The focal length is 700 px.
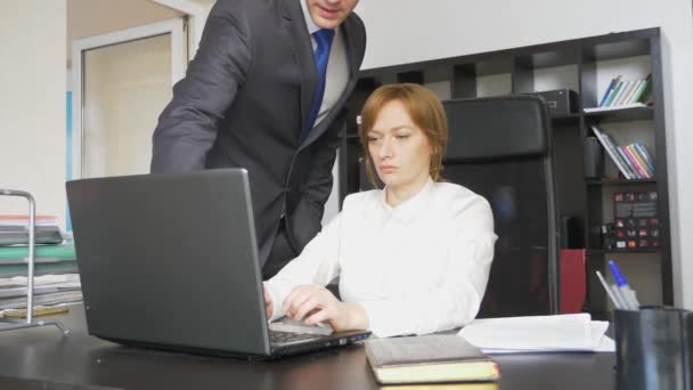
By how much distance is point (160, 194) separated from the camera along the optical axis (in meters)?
0.83

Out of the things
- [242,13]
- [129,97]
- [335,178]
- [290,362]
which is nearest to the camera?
[290,362]

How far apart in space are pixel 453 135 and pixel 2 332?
117 centimetres

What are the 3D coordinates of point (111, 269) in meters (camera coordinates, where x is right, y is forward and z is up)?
(-0.31, 0.93, -0.10)

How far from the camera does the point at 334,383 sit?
710 millimetres

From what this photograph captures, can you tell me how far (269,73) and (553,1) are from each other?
3.07 metres

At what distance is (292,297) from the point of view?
3.42 feet

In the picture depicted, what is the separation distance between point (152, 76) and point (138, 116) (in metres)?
0.41

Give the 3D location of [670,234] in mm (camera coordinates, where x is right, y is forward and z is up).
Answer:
(1687, 3646, -205)

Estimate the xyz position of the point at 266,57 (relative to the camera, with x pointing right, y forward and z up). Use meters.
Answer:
(-0.18, 1.60, 0.31)

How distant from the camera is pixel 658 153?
3645 mm

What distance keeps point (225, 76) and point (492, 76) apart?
3186mm

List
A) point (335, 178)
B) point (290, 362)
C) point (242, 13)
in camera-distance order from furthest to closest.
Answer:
point (335, 178)
point (242, 13)
point (290, 362)

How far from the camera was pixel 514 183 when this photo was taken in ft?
5.89

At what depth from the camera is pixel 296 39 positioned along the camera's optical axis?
5.28 ft

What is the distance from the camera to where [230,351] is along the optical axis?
82 centimetres

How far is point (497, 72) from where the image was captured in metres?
4.36

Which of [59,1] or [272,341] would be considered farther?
[59,1]

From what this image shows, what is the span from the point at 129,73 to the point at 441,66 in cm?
253

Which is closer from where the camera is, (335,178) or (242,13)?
(242,13)

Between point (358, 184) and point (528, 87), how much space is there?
1.25 metres

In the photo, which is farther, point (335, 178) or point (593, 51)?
point (335, 178)

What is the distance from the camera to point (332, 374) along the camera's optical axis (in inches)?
29.7
